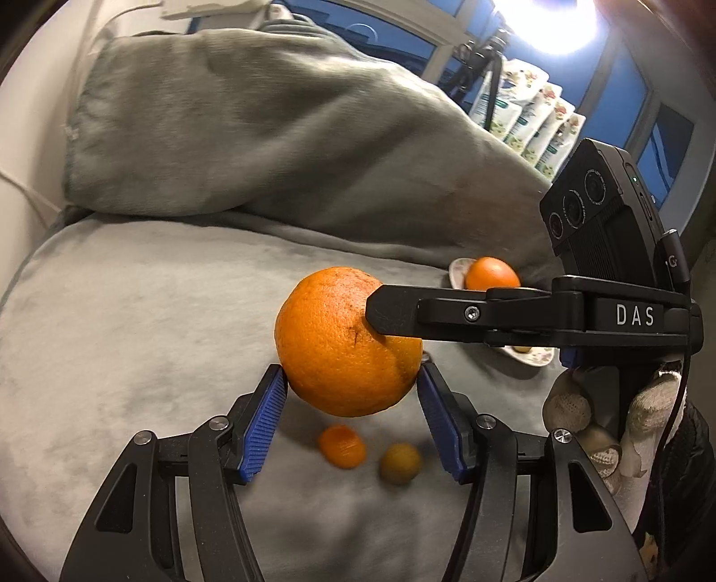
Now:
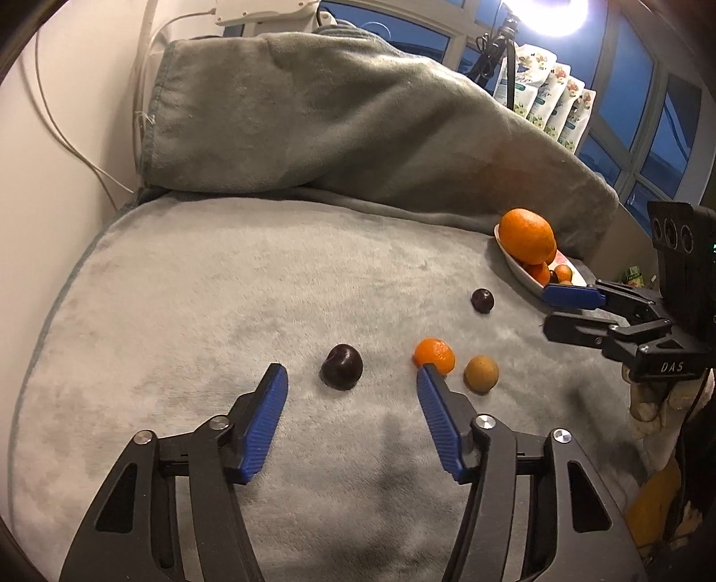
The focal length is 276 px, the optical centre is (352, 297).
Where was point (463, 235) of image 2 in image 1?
[412, 272]
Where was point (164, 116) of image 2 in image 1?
[88, 130]
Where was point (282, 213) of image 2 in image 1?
[202, 244]
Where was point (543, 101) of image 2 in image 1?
[525, 121]
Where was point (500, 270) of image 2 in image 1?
hidden
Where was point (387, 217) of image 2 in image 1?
[324, 249]
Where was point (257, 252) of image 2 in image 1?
[163, 298]
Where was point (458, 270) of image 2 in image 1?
hidden
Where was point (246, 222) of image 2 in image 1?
[160, 256]
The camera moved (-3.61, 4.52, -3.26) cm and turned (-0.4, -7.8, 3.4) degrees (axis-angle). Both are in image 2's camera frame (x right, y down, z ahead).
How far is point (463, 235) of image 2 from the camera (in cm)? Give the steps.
Same point in image 1: (412, 272)
Lens distortion: too large to triangulate
Estimated depth ≈ 34.3 cm
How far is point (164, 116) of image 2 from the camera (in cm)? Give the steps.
Same point in image 1: (88, 130)
Lens distortion: too large to triangulate
Estimated depth ≈ 17.8 cm
